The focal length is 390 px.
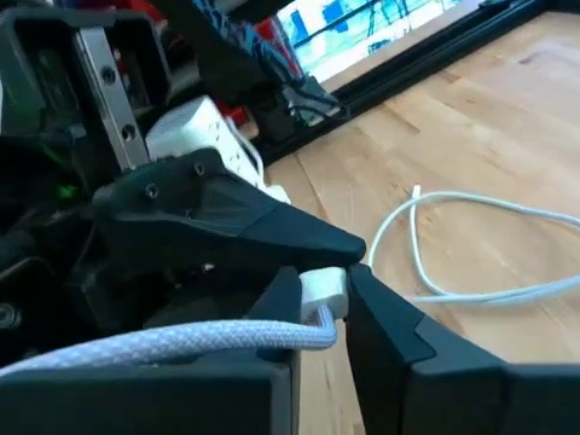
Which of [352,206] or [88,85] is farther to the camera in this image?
[352,206]

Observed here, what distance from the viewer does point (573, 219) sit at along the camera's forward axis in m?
0.261

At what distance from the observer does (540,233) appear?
0.267m

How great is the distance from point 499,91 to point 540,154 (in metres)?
0.121

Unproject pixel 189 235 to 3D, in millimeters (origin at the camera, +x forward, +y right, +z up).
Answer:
(119, -31, -5)

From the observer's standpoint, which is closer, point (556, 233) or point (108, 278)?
point (108, 278)

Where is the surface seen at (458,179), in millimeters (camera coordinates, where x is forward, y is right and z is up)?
(342, 147, 33)

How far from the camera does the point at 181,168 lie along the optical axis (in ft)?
0.469

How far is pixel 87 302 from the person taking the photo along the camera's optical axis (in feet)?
0.429

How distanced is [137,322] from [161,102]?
0.085 m

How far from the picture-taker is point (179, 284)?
13.6cm

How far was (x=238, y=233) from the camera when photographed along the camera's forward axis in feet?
0.380

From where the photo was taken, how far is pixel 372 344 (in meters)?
0.078

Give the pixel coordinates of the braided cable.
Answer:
[132,344]

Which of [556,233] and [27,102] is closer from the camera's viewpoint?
[27,102]

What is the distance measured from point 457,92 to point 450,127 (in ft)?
0.228

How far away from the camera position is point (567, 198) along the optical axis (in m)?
0.277

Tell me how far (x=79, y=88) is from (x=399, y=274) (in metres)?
0.241
